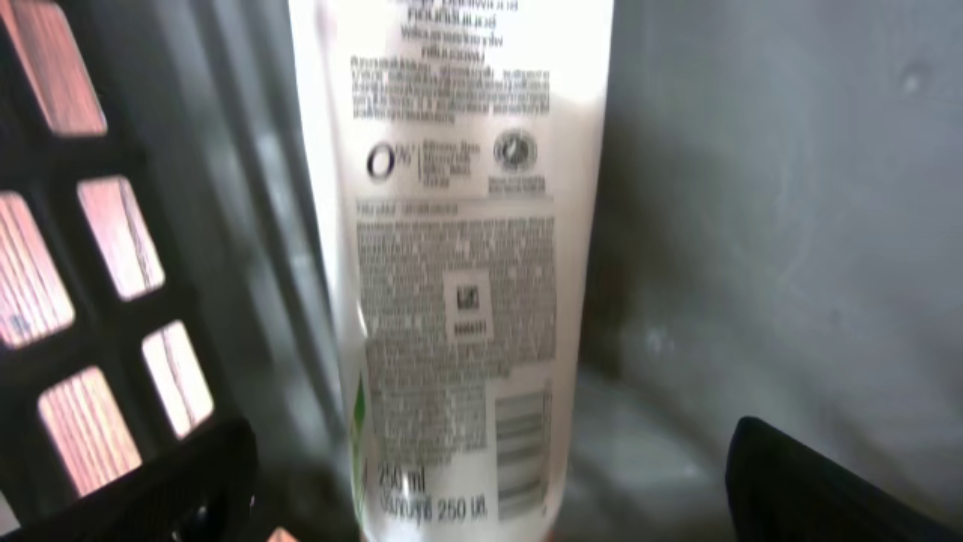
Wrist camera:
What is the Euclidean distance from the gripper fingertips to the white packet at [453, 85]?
2.7 in.
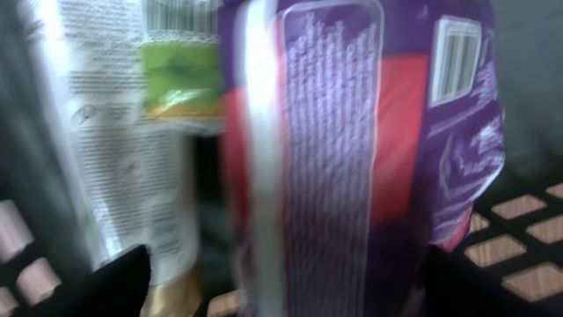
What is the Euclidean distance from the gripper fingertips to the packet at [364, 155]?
1.9 in.
